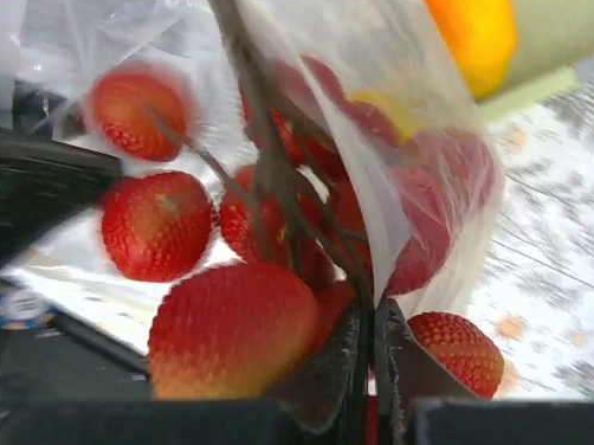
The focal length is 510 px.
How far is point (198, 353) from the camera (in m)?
0.10
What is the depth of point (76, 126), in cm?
18.9
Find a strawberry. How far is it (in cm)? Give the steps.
Pixel: (155, 205)
Edges: (101, 226), (212, 226)
Apparent span = 212 - 101 = 111 px
Actual span ≈ 3.4 cm
Depth = focal length · actual span / apparent span = 510 · 3.4 / 111 = 15.6 cm
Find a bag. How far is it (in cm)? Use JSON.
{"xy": [72, 15], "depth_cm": 35.1}
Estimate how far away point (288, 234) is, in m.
0.15
